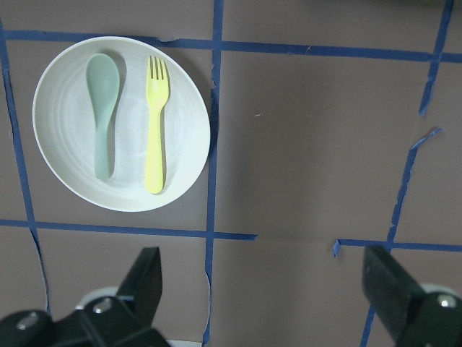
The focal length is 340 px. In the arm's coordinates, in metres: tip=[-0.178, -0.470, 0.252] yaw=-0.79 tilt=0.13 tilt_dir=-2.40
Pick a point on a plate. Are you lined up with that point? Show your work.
Plate: at (63, 119)
Spot straight below the gripper: (252, 133)
Error right in the picture ~ -0.222 m
Error up in the picture ~ 0.020 m
Picture right, in the arm's axes = (cos(yaw), sin(yaw)) = (cos(-0.79), sin(-0.79)) = (0.704, -0.710)
Picture up, in the arm's axes = (-sin(yaw), cos(yaw)) = (0.710, 0.704)
Move = error right * picture right + error up * picture up = -0.222 * (0.704, -0.710) + 0.020 * (0.710, 0.704) = (-0.142, 0.172) m
New position = tip + move = (-0.178, -0.470) + (-0.142, 0.172) = (-0.320, -0.298) m
Distance to move = sqrt((-0.142)**2 + 0.172**2) = 0.223 m
Lined up (within 0.02 m)? 0.223 >= 0.02, so no
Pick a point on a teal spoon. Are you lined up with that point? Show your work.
Teal spoon: at (103, 79)
Spot straight below the gripper: (252, 133)
Error right in the picture ~ -0.166 m
Error up in the picture ~ 0.066 m
Picture right, in the arm's axes = (cos(yaw), sin(yaw)) = (cos(-0.79), sin(-0.79)) = (0.704, -0.710)
Picture up, in the arm's axes = (-sin(yaw), cos(yaw)) = (0.710, 0.704)
Move = error right * picture right + error up * picture up = -0.166 * (0.704, -0.710) + 0.066 * (0.710, 0.704) = (-0.070, 0.164) m
New position = tip + move = (-0.178, -0.470) + (-0.070, 0.164) = (-0.248, -0.306) m
Distance to move = sqrt((-0.070)**2 + 0.164**2) = 0.178 m
Lined up (within 0.02 m)? 0.178 >= 0.02, so no
